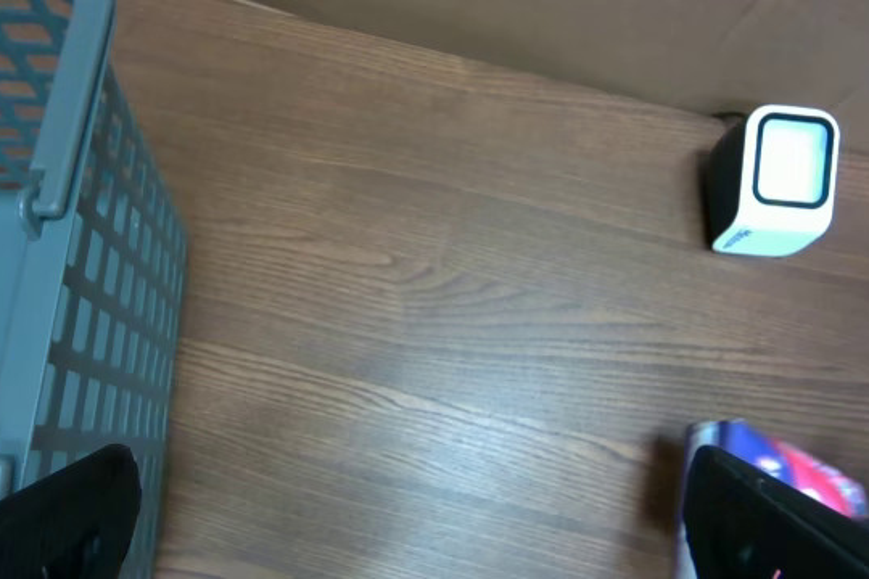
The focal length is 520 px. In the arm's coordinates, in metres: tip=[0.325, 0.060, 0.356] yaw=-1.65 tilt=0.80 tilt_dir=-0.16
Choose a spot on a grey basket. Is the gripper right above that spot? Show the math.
Grey basket: at (37, 238)
Spot straight below the gripper: (363, 473)
Offset right in the image ≈ -0.138 m
Offset up in the image ≈ 0.088 m
Image right, in the arm's axes = (cos(yaw), sin(yaw)) = (cos(-1.65), sin(-1.65)) = (-0.079, -0.997)
Image up, in the arm's axes = (-sin(yaw), cos(yaw)) = (0.997, -0.079)
Move = offset right × image right + offset up × image up = -0.138 × (-0.079, -0.997) + 0.088 × (0.997, -0.079) = (0.099, 0.131) m
Goal = tip + move = (0.325, 0.060) + (0.099, 0.131) = (0.424, 0.191) m
Distance to move = √(0.099² + 0.131²) = 0.164 m
Lined up (within 0.02 m)? 0.164 ≥ 0.02, so no
